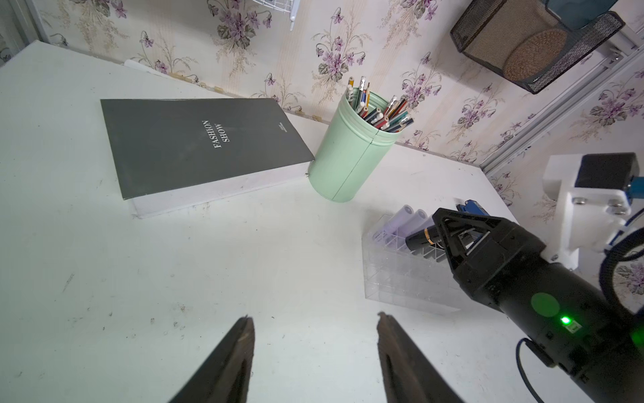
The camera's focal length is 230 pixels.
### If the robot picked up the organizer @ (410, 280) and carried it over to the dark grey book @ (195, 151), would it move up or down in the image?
Up

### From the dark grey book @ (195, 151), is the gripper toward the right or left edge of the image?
Right

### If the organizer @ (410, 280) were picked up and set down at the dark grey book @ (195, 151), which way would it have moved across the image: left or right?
Left

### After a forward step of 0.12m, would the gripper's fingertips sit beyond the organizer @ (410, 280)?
No

